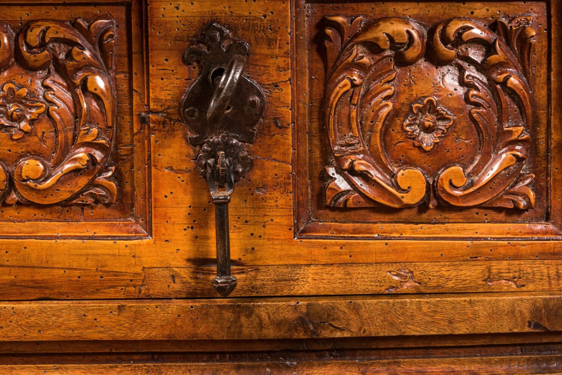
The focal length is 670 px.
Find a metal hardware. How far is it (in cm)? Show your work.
Pixel: (222, 127)
Edge pixels: (219, 25), (224, 295)
Apparent size = √((224 - 219)² + (295 - 25)²) = 270 px
Actual size ≈ 12.5 cm
Distance from the camera = focal length · actual size / apparent size = 670 · 12.5 / 270 = 31.0 cm
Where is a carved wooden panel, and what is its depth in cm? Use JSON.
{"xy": [4, 112], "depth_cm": 31.5}
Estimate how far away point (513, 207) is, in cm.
31.7
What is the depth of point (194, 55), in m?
0.31
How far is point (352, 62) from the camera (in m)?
0.31
